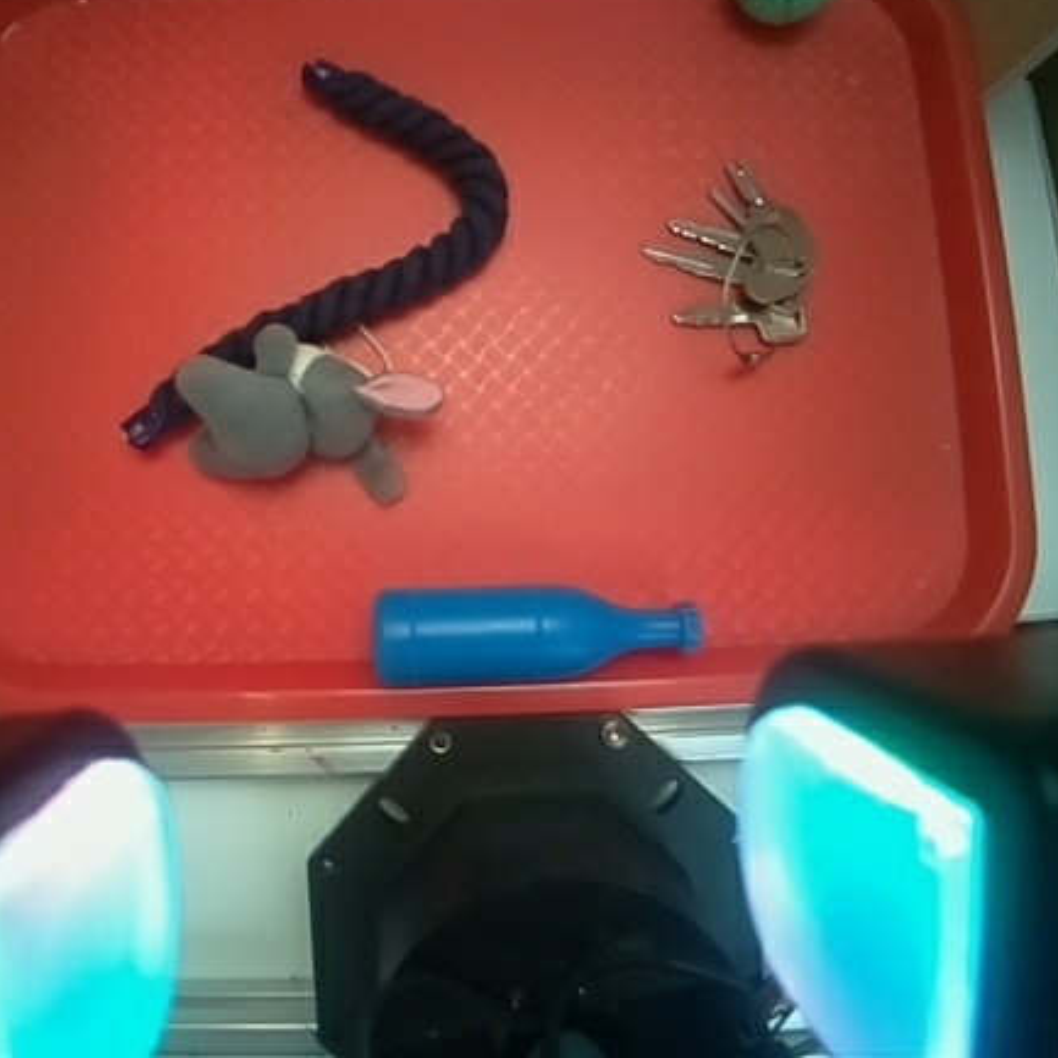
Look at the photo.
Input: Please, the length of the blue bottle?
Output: 11.4 centimeters
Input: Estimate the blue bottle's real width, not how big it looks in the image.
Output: 3.2 centimeters
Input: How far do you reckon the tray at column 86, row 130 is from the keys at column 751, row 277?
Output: 26.3 centimeters
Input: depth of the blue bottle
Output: 26.9 centimeters
